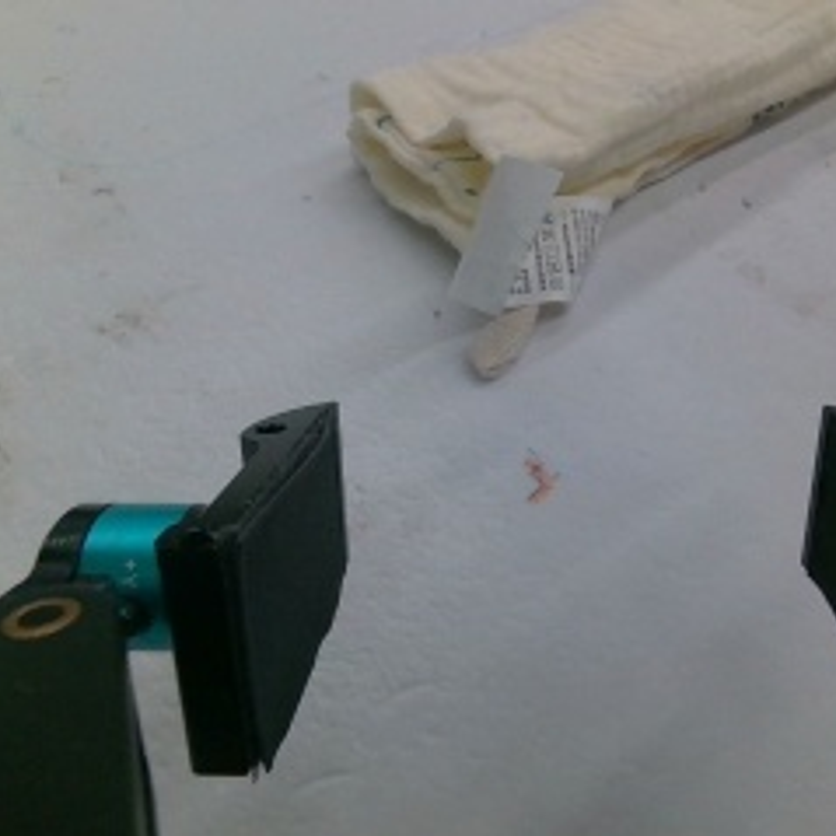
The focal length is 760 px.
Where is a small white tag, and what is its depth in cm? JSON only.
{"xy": [522, 183], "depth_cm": 14.1}
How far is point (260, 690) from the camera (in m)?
0.072
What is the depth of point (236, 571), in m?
0.068
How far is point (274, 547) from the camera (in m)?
0.076
